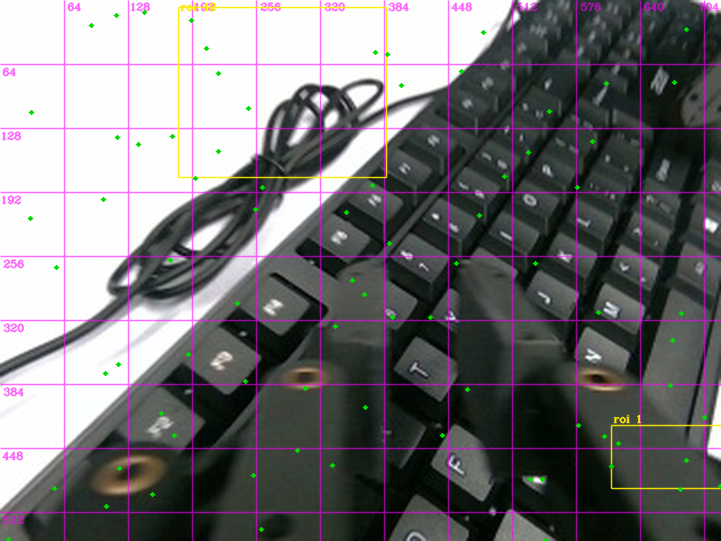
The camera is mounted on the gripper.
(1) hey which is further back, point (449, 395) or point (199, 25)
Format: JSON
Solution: {"estimate": "point (199, 25)"}
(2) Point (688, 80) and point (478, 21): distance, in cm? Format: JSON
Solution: {"estimate_cm": 11.3}
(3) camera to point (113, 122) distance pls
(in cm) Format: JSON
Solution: {"estimate_cm": 19.1}
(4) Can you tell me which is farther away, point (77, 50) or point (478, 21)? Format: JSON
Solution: {"estimate": "point (478, 21)"}
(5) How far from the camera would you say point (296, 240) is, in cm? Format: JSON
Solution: {"estimate_cm": 14.4}
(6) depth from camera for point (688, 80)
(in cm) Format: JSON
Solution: {"estimate_cm": 23.3}
